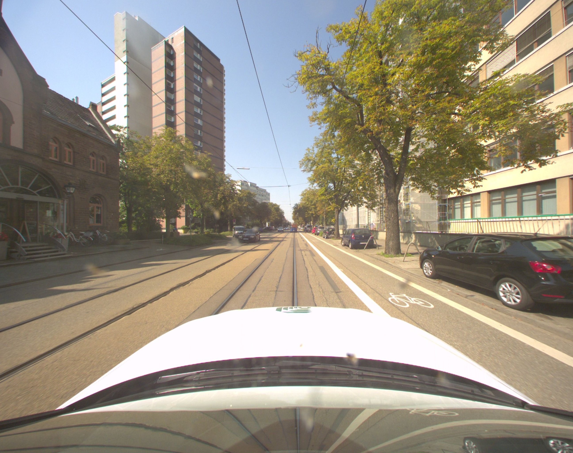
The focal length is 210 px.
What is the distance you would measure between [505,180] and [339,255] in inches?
684

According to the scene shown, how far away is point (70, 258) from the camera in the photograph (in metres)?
10.5

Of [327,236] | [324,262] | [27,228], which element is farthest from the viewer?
[327,236]

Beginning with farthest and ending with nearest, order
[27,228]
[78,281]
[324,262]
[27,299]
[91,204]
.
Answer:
[91,204], [27,228], [324,262], [78,281], [27,299]

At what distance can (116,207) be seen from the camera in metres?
18.1

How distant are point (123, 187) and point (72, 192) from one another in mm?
14763

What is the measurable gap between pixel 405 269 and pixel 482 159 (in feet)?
19.1

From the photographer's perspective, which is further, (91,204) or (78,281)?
(91,204)

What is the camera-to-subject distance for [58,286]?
20.2 ft

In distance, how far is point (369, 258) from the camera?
36.1ft

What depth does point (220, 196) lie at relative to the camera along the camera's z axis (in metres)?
26.5

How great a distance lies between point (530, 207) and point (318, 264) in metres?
19.6

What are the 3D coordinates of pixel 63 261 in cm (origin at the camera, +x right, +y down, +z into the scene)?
(-1071, 166, 1009)

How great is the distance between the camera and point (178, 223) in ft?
168

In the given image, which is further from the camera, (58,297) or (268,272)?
(268,272)

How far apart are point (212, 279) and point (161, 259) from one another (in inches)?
270

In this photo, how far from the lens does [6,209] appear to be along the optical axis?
36.4 ft

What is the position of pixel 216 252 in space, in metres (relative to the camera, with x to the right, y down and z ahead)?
(-4.88, 1.75, 14.19)

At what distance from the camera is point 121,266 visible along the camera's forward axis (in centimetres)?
956

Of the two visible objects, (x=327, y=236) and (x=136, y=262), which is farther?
(x=327, y=236)

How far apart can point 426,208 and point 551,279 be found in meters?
25.6

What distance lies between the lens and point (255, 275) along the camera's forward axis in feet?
22.9

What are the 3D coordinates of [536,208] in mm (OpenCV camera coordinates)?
(18777, -1237, 16389)
